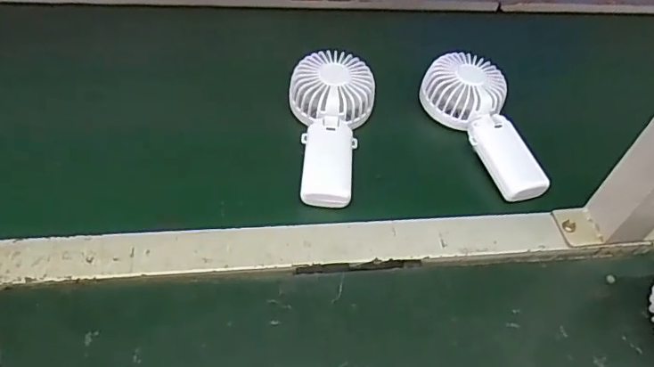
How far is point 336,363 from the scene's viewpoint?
1.215 feet

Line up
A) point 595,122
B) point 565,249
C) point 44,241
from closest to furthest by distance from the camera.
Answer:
point 44,241 < point 565,249 < point 595,122

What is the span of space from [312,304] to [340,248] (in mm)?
53

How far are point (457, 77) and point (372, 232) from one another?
205mm

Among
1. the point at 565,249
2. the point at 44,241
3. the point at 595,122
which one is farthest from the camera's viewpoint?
the point at 595,122

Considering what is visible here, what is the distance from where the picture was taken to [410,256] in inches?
16.91

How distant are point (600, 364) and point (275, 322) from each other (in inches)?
9.77

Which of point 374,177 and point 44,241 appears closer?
point 44,241

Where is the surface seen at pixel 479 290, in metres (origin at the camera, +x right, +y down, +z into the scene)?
(0.126, 0.088, 0.419)

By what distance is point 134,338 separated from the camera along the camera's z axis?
365mm

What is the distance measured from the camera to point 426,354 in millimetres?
382

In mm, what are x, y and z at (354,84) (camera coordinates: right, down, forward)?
(28, -101, 516)

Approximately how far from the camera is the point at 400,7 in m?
0.703

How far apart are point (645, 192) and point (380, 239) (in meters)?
0.213

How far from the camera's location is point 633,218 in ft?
1.396

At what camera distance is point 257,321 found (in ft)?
1.260

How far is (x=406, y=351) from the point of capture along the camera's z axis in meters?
0.382

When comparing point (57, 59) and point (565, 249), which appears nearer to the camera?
point (565, 249)

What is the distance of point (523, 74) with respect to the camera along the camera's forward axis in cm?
62.7

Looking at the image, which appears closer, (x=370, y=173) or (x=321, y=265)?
(x=321, y=265)

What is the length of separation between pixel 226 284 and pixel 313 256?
7.2 cm

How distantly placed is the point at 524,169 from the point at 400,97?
15.5cm

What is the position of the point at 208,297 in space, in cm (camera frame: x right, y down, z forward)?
(-9.1, 8.7, 39.1)
